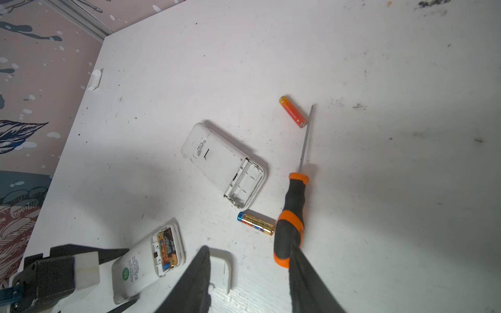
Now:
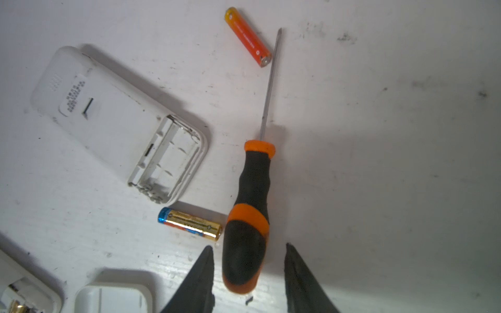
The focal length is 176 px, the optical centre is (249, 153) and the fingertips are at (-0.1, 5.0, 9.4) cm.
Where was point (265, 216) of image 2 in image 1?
[301, 220]
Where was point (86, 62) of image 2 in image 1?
[207, 130]
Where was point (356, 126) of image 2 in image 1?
[368, 164]
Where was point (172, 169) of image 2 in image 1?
[246, 189]
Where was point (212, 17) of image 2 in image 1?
[270, 99]
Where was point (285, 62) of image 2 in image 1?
[316, 124]
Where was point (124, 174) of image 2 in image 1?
[222, 190]
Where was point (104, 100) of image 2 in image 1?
[214, 150]
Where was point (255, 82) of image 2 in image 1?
[297, 136]
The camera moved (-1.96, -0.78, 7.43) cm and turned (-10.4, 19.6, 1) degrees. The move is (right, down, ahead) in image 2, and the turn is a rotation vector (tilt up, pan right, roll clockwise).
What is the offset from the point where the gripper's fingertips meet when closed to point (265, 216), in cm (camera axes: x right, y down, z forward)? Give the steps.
Same point in image 1: (301, 220)
Lens distortion: small, but non-square pixels can throw off triangulation
Depth: about 10.0 cm
Right of the camera: about 0.9 cm
Down from the camera: about 3.4 cm
Offset = (right, down, depth) - fingertips = (0.9, 3.4, 10.0) - (-0.1, 5.0, 9.4) = (1.0, -1.6, 0.6) cm
Between the fingers? maybe
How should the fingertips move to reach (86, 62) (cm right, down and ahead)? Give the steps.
Same point in image 1: (207, 130)
Lens distortion: small
Without the rotation = (207, 130) rotated by (10.4, -19.6, -1) degrees = (130, 91)
Parallax in x = 130 - 86 = 44 px
Pixels from centre = 130 - 249 = -119 px
Depth = (focal length * move right - pixels from centre * move ahead) / parallax = (176 * (-1.96) - (-119) * 7.43) / 44 = (-344.96 - (-884.17)) / 44 = 539.21 / 44 = 12.3 cm
Right of the camera: about -11.5 cm
Down from the camera: about -6.0 cm
Offset = (right, down, depth) - fingertips = (-11.5, -6.0, 12.3) - (-0.1, 5.0, 9.4) = (-11.4, -11.0, 2.9) cm
Between the fingers? no
